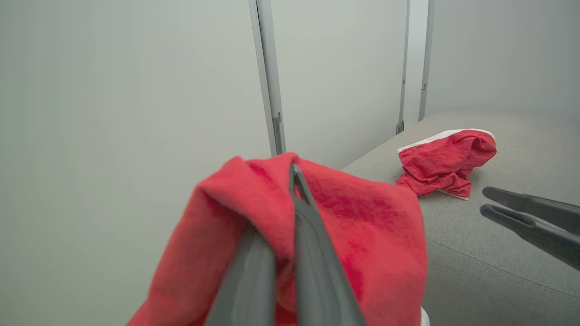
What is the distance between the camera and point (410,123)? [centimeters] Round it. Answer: 157 cm.
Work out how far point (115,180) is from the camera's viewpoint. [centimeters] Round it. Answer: 45 cm.
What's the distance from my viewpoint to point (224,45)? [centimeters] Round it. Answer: 56 cm.
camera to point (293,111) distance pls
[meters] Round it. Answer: 0.79 m.
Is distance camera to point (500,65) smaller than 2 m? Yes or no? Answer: Yes.
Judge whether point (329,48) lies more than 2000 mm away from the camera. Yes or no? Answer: No.
